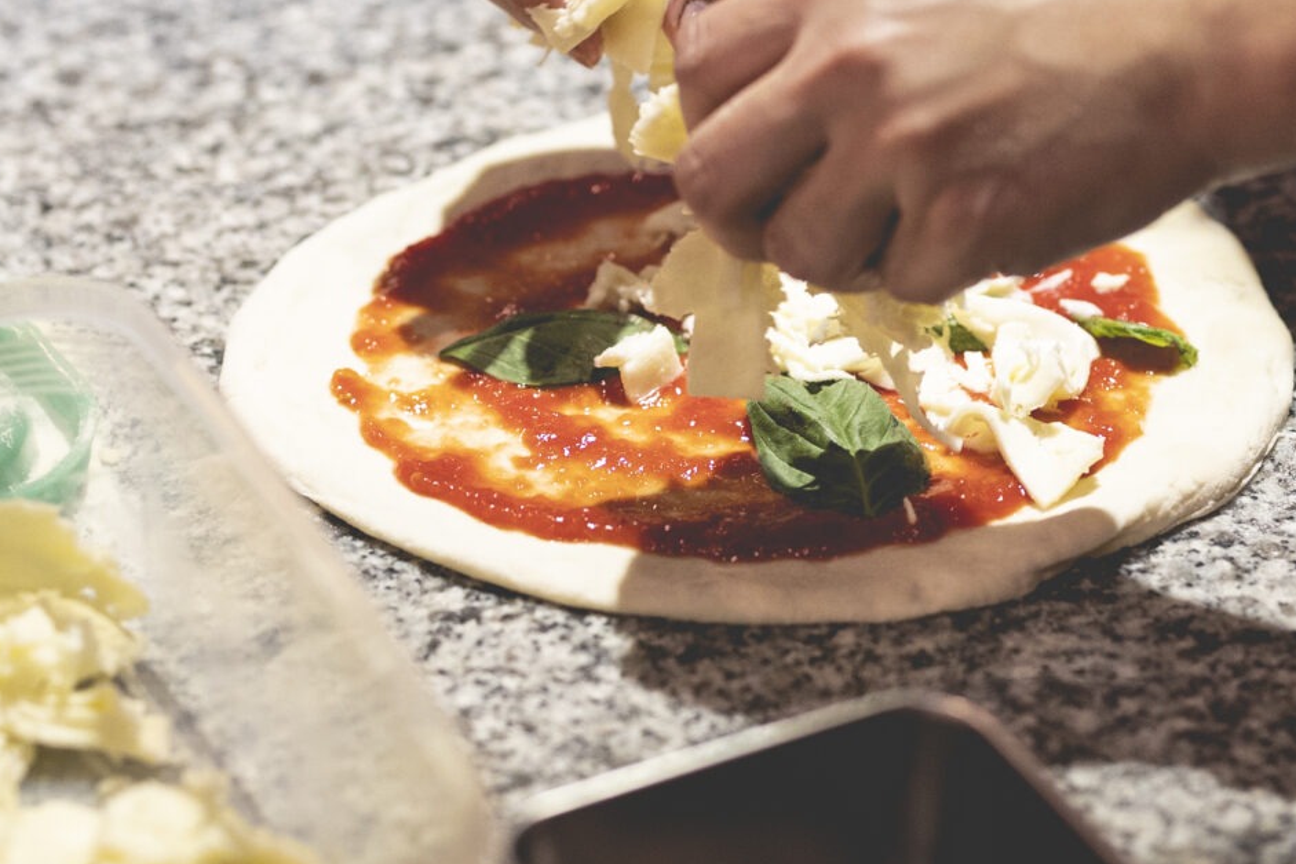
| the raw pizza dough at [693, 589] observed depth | 85.6 centimeters |
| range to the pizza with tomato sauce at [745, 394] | 88.5 centimeters |
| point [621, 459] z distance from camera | 91.5 centimeters |
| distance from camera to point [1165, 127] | 73.9 centimeters |
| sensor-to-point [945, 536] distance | 87.7 centimeters |
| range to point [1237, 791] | 80.0 centimeters |
